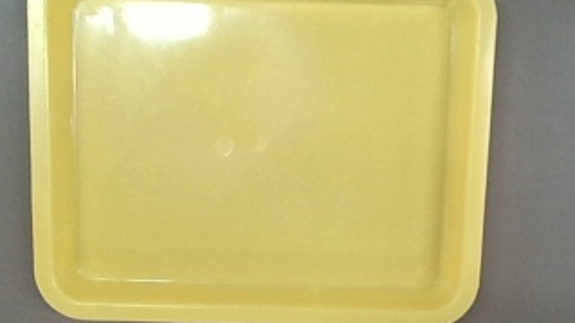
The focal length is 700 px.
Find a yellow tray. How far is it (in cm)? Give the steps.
Pixel: (262, 129)
Edge pixels: (31, 135), (487, 147)
Size in the image = √((487 - 31)² + (147 - 135)²) = 456 px
Physical size ≈ 33.3 cm
Distance from the camera = focal length · physical size / size in the image = 700 · 33.3 / 456 = 51.1 cm
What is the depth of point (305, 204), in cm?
54.2
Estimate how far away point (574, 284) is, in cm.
55.2
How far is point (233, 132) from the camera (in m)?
0.533
